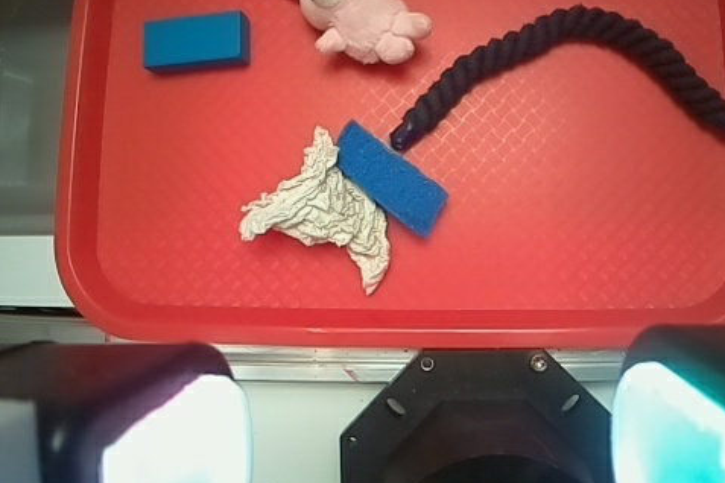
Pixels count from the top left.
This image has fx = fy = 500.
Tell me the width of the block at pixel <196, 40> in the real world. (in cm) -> About 3.2 cm.
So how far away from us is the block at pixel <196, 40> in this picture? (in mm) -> About 299 mm.
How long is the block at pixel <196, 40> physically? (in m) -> About 0.066 m.
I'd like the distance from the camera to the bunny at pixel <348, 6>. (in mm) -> About 277 mm.
